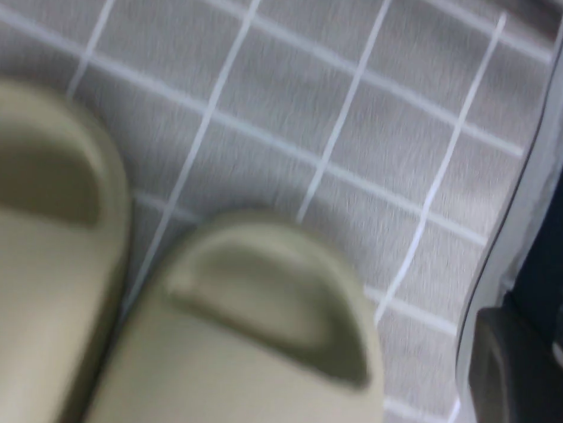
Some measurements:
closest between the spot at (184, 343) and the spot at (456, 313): the spot at (184, 343)
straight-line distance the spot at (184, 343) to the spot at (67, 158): 7.8cm
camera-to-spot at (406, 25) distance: 22.2cm
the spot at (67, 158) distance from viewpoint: 19.2cm
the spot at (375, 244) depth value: 22.6cm
